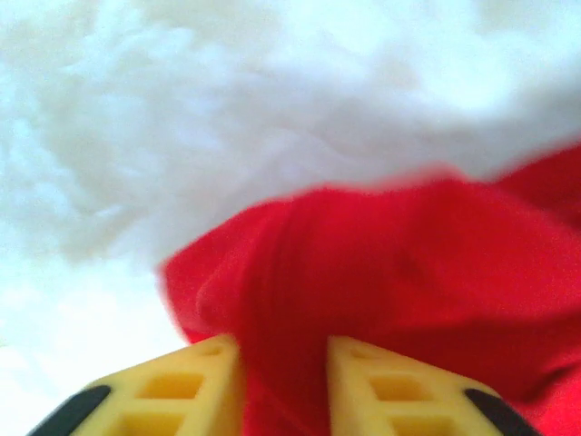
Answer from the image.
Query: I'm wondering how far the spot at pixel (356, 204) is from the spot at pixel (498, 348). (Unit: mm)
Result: My estimate is 68 mm.
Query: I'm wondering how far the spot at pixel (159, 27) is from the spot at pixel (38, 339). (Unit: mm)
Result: My estimate is 160 mm.
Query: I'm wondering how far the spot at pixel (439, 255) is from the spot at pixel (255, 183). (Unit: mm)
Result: My estimate is 79 mm.
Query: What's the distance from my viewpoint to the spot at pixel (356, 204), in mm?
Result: About 137 mm from the camera.
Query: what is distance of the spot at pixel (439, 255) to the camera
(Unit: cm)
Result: Approximately 12.5 cm.
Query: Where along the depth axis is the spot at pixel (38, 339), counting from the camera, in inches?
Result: 6.6 in.
